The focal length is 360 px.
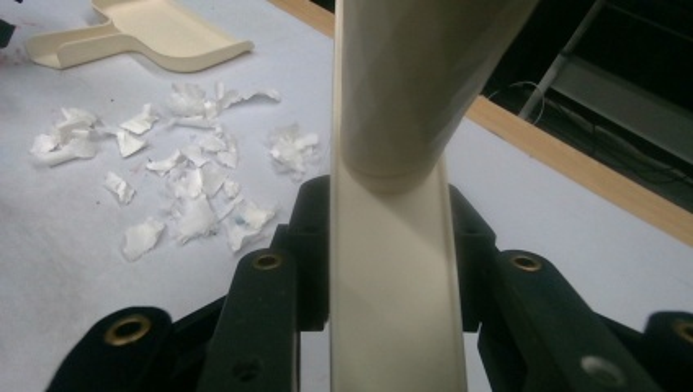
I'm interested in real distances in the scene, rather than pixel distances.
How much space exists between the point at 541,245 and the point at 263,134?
256 mm

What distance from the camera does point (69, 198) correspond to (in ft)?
0.796

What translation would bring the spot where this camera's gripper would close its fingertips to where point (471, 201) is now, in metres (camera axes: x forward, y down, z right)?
(0.199, -0.001, 0.101)

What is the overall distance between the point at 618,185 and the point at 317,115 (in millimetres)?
343

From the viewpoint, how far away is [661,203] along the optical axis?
387 millimetres

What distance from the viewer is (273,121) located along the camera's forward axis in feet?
1.100

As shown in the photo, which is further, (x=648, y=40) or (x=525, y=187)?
(x=648, y=40)

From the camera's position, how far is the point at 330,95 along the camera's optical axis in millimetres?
378

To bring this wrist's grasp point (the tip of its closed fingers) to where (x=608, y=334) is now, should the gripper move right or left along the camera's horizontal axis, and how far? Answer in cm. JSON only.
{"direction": "right", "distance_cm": 3.1}

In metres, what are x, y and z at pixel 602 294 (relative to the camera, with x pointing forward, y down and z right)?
(0.270, 0.076, 0.196)

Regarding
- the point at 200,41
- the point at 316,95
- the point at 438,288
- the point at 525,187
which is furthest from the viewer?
the point at 200,41

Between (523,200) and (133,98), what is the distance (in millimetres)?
369

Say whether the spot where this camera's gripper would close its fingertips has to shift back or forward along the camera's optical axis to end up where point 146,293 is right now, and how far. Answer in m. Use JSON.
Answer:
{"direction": "forward", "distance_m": 0.098}

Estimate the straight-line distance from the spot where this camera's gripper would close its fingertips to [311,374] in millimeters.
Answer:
130

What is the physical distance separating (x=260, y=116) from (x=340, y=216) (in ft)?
0.909

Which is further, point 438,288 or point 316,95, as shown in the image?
point 316,95

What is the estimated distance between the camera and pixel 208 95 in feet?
1.120

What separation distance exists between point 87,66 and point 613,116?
1.673m

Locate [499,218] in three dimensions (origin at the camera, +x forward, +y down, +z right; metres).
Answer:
(0.304, 0.019, 0.132)

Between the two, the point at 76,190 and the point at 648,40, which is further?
the point at 648,40

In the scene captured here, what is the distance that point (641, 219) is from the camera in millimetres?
334

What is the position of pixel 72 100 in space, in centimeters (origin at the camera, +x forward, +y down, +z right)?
(30.7, -8.3, -23.8)

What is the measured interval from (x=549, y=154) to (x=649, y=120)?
1.289m

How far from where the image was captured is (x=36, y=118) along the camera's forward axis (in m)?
0.285

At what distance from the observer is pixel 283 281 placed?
6.6 centimetres

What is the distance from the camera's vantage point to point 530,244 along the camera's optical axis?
29.0 centimetres

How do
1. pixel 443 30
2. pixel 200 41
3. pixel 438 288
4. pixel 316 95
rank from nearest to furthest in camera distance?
pixel 443 30, pixel 438 288, pixel 316 95, pixel 200 41
